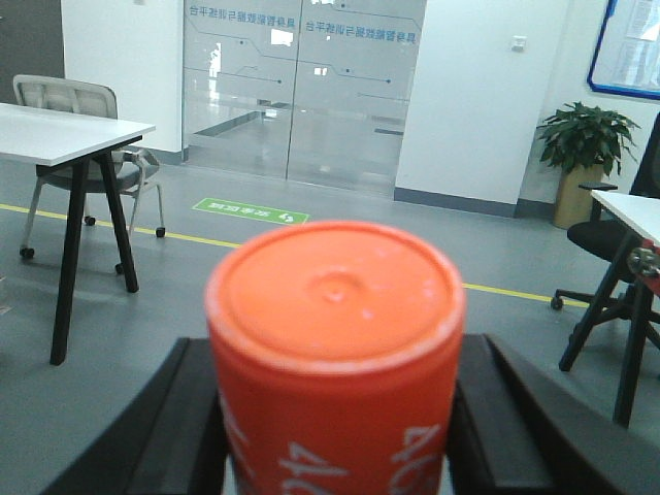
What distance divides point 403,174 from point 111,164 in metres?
2.583

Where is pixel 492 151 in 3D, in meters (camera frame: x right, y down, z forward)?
(1.239, -0.597, 3.929)

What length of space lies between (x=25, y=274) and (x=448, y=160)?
2.933 meters

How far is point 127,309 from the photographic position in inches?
83.92

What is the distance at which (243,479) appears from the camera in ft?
0.289

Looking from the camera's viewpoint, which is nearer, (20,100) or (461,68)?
(20,100)

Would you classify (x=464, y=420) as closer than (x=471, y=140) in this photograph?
Yes

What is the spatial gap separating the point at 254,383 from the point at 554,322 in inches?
104.11

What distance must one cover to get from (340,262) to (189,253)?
9.023ft

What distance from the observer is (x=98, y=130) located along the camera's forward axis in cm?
191.2

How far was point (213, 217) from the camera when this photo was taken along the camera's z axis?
10.903 ft

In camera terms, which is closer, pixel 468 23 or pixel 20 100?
pixel 20 100

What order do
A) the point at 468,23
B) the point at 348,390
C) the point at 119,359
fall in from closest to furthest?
the point at 348,390 → the point at 119,359 → the point at 468,23

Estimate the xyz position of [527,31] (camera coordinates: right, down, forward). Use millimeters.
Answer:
(1408, -1413, 3691)

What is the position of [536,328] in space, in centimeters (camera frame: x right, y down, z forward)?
(95.3, 46.0, 237.9)

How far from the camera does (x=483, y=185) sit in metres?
4.007

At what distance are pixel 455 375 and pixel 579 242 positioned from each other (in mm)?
2433

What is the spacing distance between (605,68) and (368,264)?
173.44 inches

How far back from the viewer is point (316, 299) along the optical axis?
0.270ft

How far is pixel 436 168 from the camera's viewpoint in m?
4.030

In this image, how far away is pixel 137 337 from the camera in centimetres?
194.6

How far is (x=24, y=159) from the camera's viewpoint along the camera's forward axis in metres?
1.479

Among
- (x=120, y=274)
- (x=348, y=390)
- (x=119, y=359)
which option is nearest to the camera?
(x=348, y=390)
